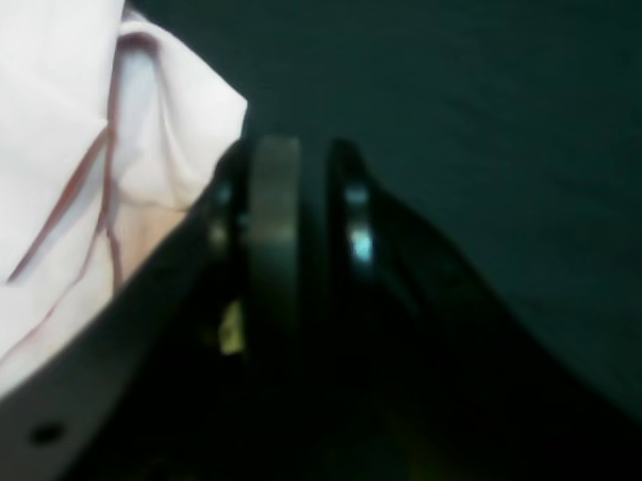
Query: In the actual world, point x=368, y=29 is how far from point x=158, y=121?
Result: around 6.2 centimetres
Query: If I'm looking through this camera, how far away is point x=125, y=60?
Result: around 15.1 centimetres
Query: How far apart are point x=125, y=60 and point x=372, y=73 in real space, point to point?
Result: around 6.6 centimetres
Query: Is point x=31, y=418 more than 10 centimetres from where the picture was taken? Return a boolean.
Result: false
